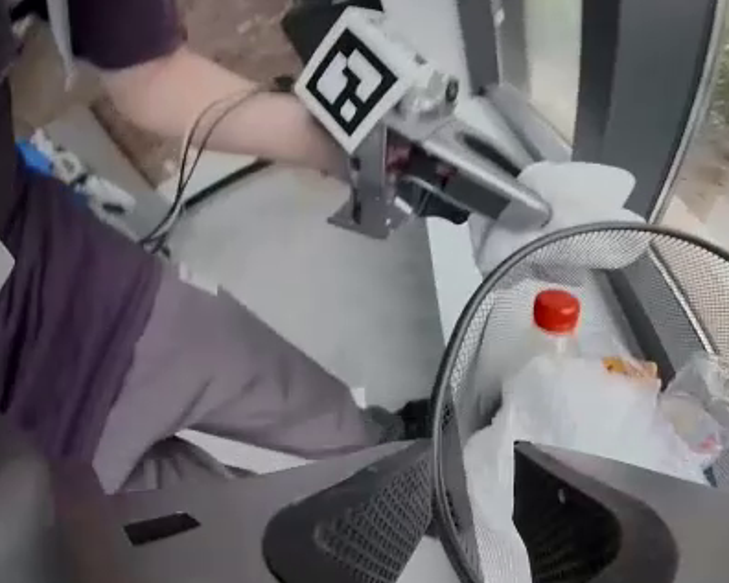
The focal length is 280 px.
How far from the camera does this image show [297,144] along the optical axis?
24.0 centimetres

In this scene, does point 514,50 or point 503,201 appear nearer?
point 503,201

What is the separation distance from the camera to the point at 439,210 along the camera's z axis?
0.25m

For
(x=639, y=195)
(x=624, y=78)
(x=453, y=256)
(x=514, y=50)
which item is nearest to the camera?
(x=624, y=78)

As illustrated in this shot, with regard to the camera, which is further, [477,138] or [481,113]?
[481,113]

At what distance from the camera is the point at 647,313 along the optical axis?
0.24 m

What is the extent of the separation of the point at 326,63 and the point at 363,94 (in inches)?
1.37

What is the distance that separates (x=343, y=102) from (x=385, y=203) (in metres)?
0.08

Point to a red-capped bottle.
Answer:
[553, 315]

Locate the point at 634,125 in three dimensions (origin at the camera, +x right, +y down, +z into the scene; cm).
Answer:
(27.1, -19.3, 18.3)

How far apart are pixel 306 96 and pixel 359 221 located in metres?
0.10

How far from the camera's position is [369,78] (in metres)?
0.15

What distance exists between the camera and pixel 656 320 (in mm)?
231

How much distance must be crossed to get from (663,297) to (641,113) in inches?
9.58

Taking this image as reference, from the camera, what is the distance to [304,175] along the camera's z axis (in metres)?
2.03

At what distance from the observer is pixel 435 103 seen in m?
0.17

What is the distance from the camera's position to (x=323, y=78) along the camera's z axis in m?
0.16

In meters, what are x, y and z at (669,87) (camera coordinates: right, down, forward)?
(0.281, -0.225, 0.134)
